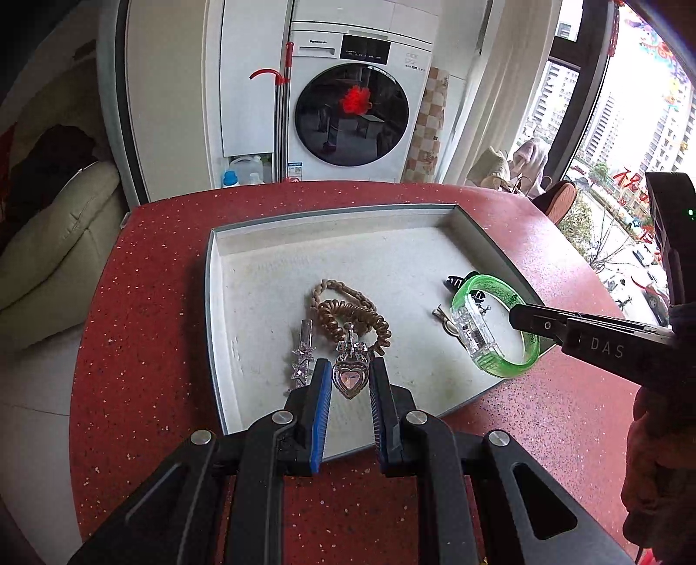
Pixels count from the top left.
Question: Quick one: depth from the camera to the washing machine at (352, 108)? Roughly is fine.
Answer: 0.92 m.

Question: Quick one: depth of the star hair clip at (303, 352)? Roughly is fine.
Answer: 0.19 m.

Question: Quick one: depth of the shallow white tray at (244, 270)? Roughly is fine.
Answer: 0.24 m.

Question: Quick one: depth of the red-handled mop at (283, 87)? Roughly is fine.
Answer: 0.65 m.

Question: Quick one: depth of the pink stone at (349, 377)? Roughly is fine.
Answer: 0.12 m.

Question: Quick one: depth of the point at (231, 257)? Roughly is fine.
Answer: 0.25 m.

